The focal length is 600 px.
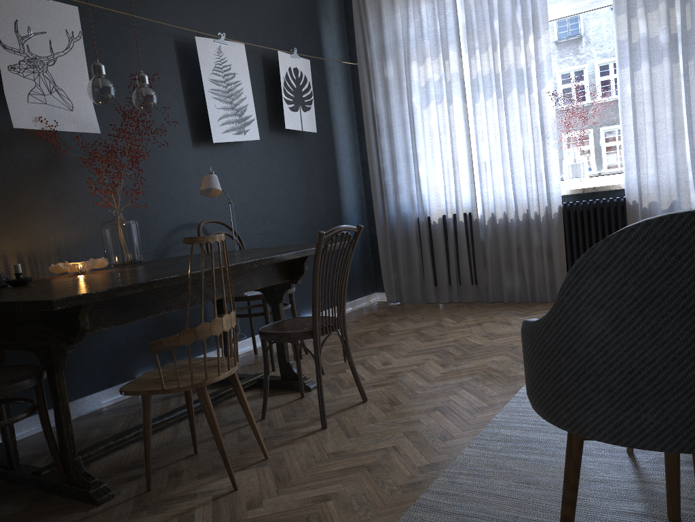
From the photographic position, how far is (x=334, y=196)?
17.0 feet

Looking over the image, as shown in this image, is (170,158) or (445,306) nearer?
(170,158)

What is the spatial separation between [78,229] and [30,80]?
75 centimetres

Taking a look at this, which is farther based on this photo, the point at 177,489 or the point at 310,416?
the point at 310,416

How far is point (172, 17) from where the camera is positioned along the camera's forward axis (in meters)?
3.73

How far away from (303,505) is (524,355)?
2.82ft

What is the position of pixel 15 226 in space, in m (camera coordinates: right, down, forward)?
(-1.58, -0.21, 2.86)

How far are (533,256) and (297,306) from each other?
6.08ft

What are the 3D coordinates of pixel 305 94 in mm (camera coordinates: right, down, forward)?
(-325, -1369, 4692)

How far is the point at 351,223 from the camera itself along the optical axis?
5.39 meters

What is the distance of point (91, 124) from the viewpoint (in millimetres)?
3096

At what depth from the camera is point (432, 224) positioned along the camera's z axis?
16.6 feet

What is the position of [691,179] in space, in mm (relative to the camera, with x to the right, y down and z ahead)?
(2294, -605, 4016)

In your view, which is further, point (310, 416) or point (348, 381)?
point (348, 381)

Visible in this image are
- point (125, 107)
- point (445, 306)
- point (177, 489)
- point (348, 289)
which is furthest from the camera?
point (348, 289)

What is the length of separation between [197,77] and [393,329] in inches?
84.5

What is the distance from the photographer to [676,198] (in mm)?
4081

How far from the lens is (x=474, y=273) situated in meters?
4.95

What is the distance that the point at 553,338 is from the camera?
4.18ft

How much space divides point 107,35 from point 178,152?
29.6 inches

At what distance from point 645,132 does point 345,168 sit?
239cm

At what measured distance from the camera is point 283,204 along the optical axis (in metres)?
4.57

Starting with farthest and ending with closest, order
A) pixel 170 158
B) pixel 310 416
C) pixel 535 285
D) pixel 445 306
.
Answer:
pixel 445 306 > pixel 535 285 > pixel 170 158 > pixel 310 416
